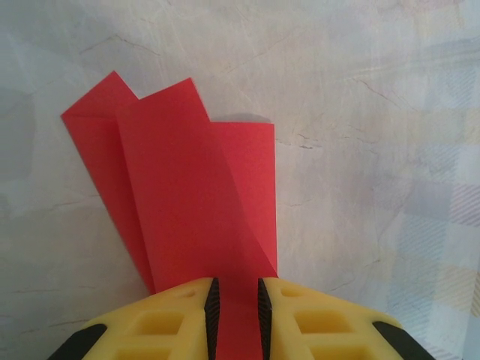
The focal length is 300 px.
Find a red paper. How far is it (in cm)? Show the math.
Position in the image: (197, 232)
Edge pixels: (147, 252), (243, 210)
Apparent size = √((243 − 147)² + (252 − 210)²) = 105 px
Physical size ≈ 3.1 cm
Distance = focal length × physical size / apparent size = 300 × 3.1 / 105 = 8.9 cm
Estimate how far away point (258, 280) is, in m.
0.101
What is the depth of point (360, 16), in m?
0.154
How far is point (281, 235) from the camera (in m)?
0.131
